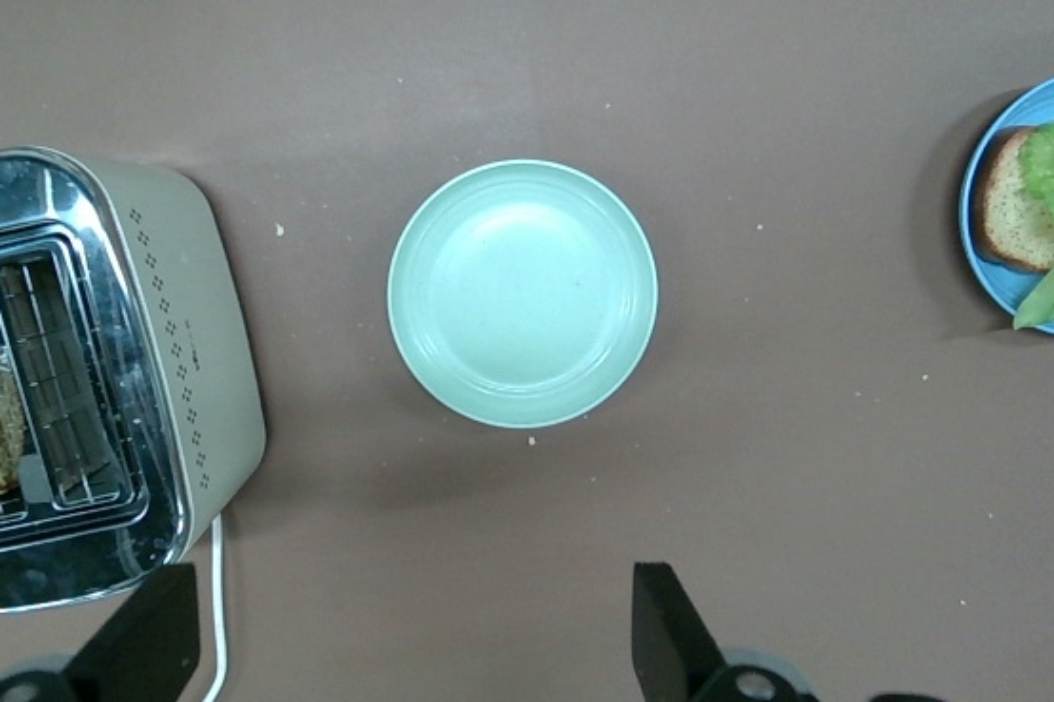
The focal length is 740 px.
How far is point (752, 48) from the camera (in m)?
0.545
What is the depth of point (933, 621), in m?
0.595
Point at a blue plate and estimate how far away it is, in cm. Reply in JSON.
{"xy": [1005, 282], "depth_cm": 55.2}
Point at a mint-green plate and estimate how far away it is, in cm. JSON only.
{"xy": [524, 273], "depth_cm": 55.6}
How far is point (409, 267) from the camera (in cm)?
54.6
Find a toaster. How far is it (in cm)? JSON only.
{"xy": [88, 271], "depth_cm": 38.0}
